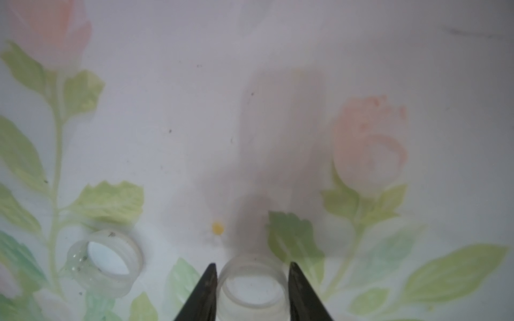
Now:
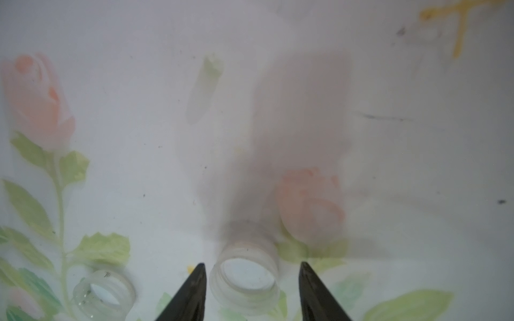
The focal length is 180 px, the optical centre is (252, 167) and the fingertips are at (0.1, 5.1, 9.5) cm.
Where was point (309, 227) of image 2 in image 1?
[364, 171]
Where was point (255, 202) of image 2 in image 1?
[305, 140]
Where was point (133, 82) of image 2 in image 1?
out of view
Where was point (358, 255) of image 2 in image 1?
[414, 205]
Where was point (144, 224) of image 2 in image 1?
[165, 168]
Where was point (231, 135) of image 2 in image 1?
[288, 52]
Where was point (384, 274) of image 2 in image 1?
[439, 226]
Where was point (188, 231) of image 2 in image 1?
[220, 177]
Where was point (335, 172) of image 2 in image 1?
[404, 102]
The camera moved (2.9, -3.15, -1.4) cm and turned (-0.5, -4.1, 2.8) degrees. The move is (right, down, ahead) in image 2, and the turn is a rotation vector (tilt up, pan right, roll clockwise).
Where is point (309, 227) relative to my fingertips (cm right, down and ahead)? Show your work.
In image 1: (364, 171)
Lens distortion: small
Without the rotation = (364, 171) rotated by (0.5, 4.1, -2.8) degrees = (383, 164)
Shift in x = 383 − 309 = 74 px
Pixels from centre = 383 − 252 = 131 px
Depth = (focal length × move right − pixels from centre × move ahead) ÷ shift = (180 × 2.9 − 131 × (-1.4)) ÷ 74 = (522 − (-183.4)) ÷ 74 = 705.4 ÷ 74 = 9.5 cm
Right of the camera ≈ 3.0 cm
Down from the camera ≈ 3.0 cm
Offset = (right, down, depth) − fingertips = (3.0, 3.0, 9.5) − (0.1, 5.1, 9.5) = (2.9, -2.1, 0.0) cm
Between the fingers? no
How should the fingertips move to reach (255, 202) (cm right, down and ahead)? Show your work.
In image 1: (305, 140)
Lens distortion: small
Without the rotation = (305, 140) rotated by (0.5, 4.1, -2.8) degrees = (318, 135)
Shift in y = 135 − 202 = -67 px
Pixels from centre = 135 − 167 = -32 px
Depth = (focal length × move down − pixels from centre × move ahead) ÷ shift = (180 × (-3.15) − (-32) × (-1.4)) ÷ (-67) = (-567 − 44.8) ÷ (-67) = -611.8 ÷ (-67) = 9.1 cm
Right of the camera ≈ 0.1 cm
Down from the camera ≈ 1.6 cm
Offset = (right, down, depth) − fingertips = (0.1, 1.6, 9.1) − (0.1, 5.1, 9.5) = (0.0, -3.5, -0.4) cm
Between the fingers? no
